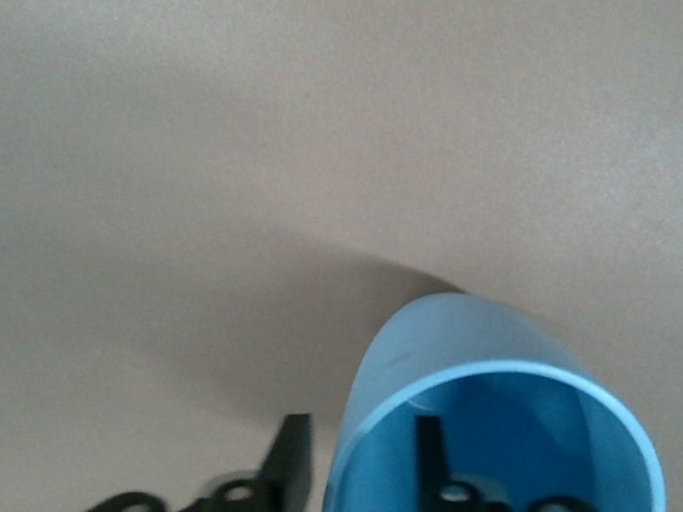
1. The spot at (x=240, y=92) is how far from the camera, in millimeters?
206 mm
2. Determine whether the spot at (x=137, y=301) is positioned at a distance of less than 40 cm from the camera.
yes
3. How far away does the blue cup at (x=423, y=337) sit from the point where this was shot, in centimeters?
14.8 cm
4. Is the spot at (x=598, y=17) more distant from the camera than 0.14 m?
yes
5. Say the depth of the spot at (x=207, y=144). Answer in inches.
8.3 in
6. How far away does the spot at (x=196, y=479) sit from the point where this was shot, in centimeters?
23.7 cm
